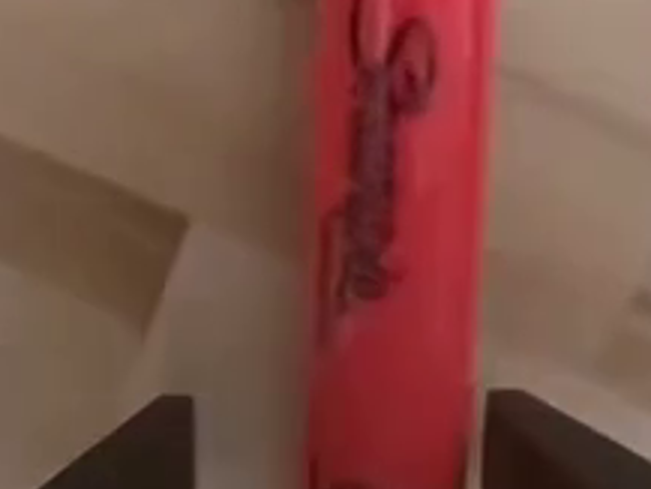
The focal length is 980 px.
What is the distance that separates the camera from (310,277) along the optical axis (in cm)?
10.1

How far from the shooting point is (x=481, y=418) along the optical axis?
0.381 ft

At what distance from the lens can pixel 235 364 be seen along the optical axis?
0.371ft

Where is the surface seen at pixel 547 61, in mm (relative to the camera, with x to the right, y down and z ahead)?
(25, -20, 112)

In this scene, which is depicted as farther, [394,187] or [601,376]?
[601,376]

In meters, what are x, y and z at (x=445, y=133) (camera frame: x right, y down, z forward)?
(0.011, -0.011, 0.095)

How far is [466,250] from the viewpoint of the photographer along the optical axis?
0.327 ft

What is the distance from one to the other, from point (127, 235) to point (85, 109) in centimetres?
1.5

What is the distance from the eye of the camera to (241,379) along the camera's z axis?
0.114m

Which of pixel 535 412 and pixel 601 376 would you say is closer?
pixel 535 412

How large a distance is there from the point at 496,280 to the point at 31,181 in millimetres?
55

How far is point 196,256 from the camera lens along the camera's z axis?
11.0 cm

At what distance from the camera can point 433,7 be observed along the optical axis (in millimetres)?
93

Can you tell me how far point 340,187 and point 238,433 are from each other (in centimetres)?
3.5

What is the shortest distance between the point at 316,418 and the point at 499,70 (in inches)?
1.73

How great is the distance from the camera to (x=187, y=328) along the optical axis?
0.112 m

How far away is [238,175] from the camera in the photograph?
0.109 metres

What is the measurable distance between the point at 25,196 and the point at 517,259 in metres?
0.057

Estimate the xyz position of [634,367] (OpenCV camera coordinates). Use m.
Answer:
(0.037, 0.015, 0.120)

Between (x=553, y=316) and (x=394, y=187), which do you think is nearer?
(x=394, y=187)
